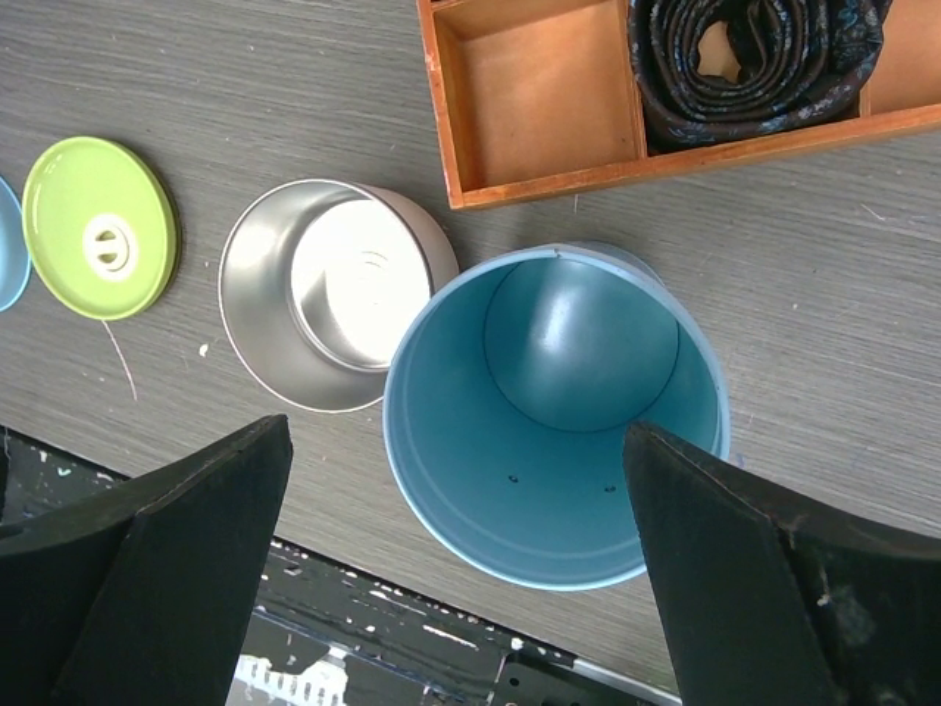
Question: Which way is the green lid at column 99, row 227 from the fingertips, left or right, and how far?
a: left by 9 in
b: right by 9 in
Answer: a

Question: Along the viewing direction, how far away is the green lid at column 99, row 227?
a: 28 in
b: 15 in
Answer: b

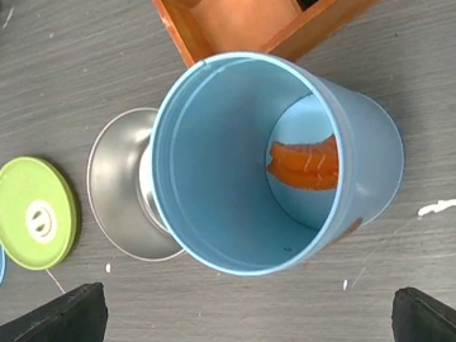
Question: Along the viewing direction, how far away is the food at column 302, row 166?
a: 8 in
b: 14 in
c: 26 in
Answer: b

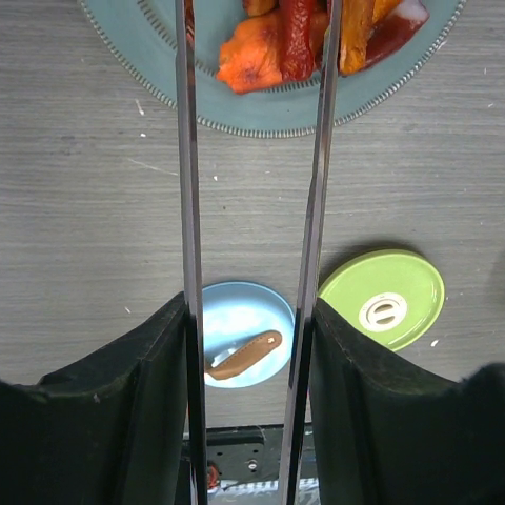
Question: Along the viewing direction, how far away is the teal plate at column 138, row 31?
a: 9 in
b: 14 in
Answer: a

